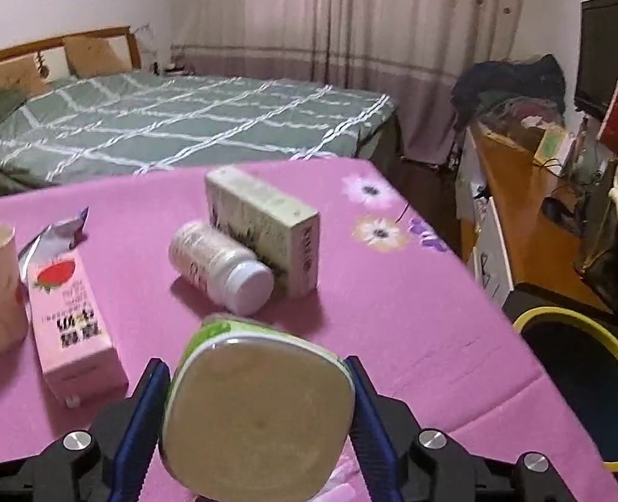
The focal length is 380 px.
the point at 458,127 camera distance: 227 centimeters
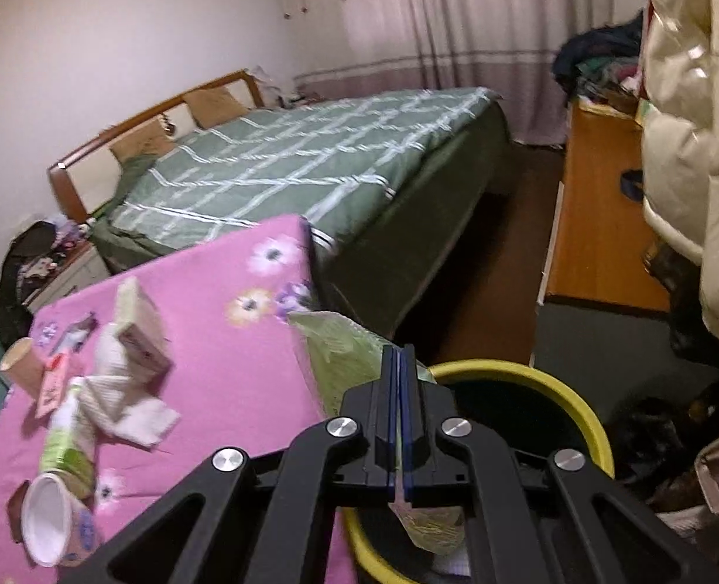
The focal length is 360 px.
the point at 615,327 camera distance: 50 centimeters
